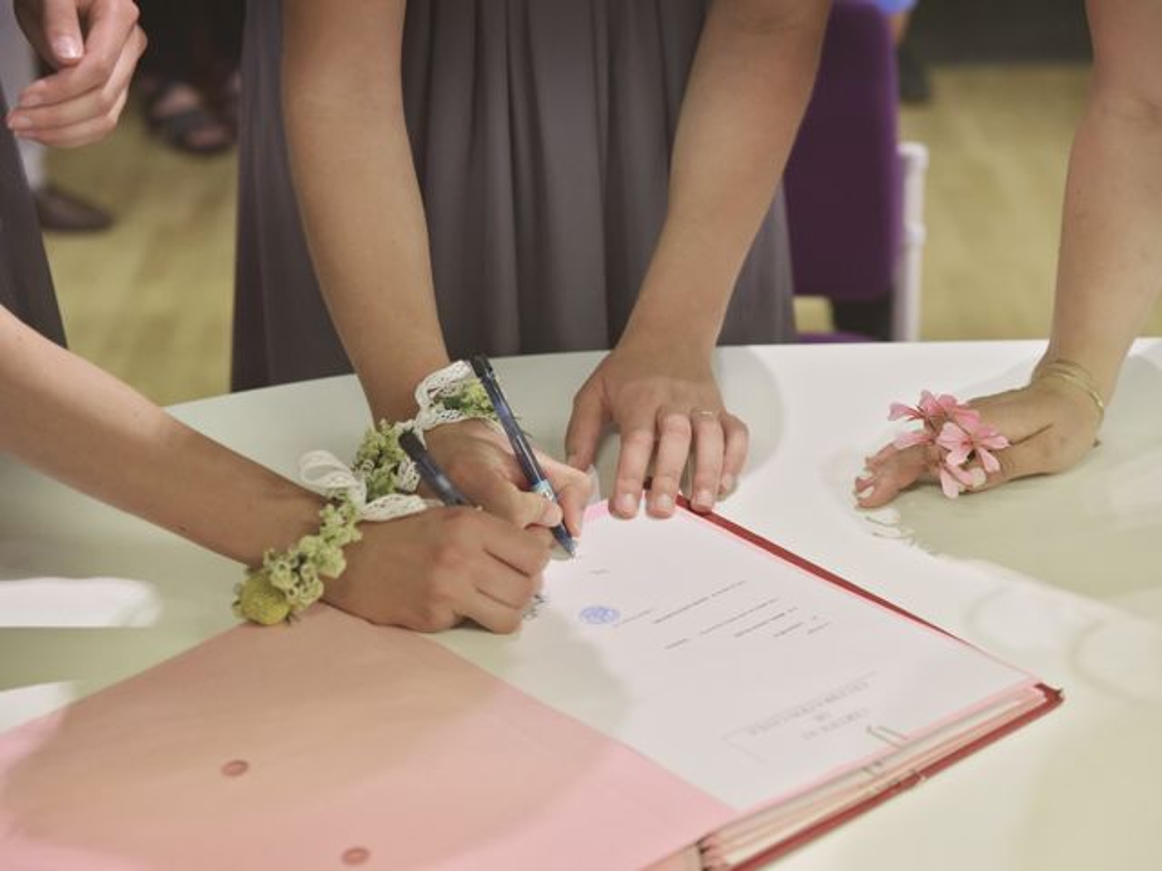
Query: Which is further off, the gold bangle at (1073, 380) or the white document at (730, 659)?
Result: The gold bangle.
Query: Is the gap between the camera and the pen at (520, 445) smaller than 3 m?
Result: Yes.
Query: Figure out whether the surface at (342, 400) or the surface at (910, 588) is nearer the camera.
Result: The surface at (910, 588).
